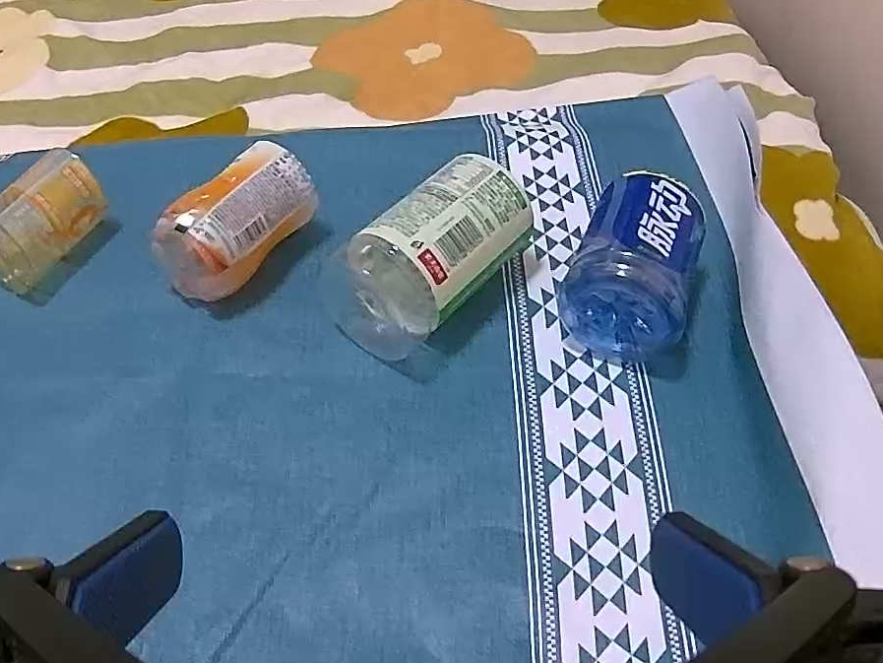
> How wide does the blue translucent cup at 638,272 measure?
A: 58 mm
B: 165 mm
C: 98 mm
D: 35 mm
A
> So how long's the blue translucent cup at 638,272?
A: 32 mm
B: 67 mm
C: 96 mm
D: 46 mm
C
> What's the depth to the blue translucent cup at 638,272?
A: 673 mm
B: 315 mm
B
